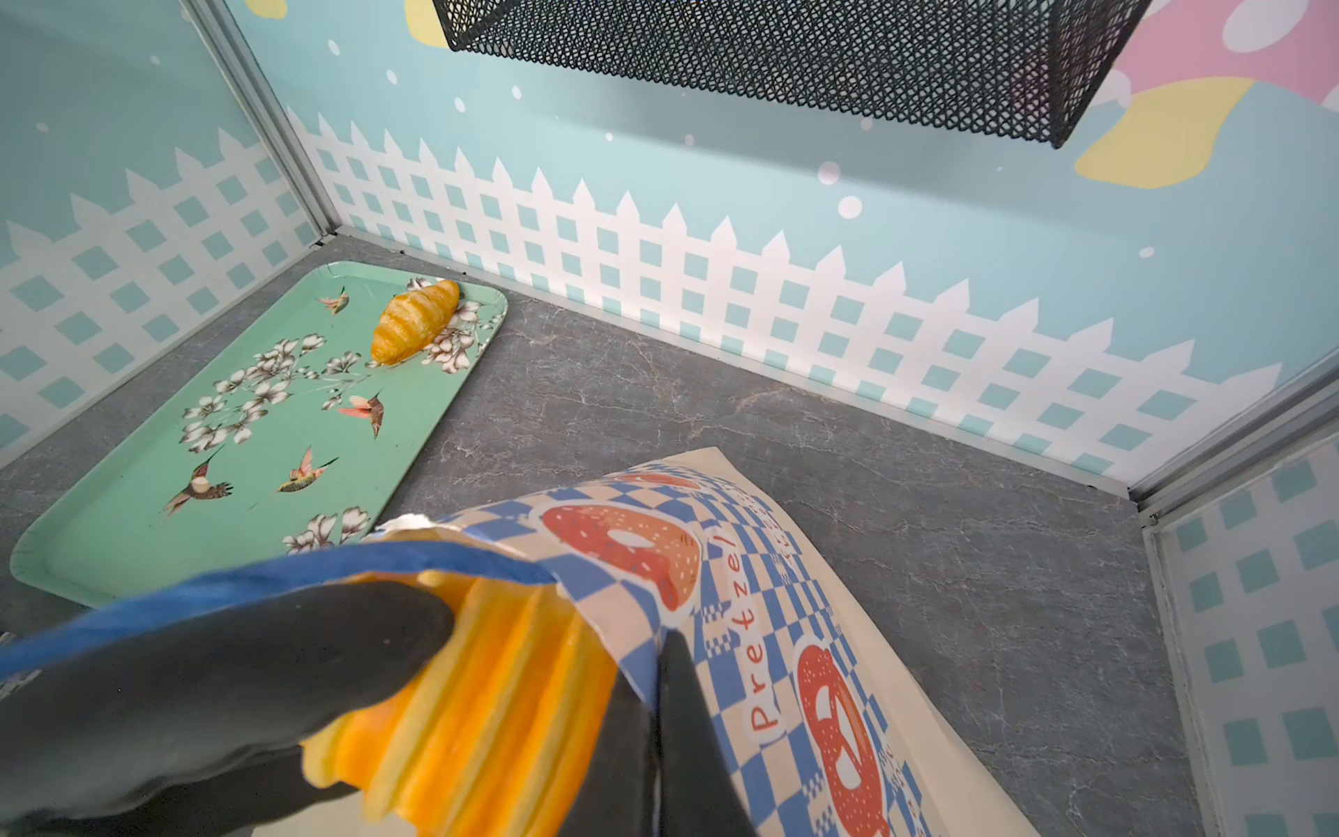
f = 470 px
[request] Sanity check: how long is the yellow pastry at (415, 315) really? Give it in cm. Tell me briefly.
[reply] Approximately 13.7cm.
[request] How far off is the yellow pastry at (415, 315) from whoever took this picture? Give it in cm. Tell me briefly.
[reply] 57.7cm from the camera.
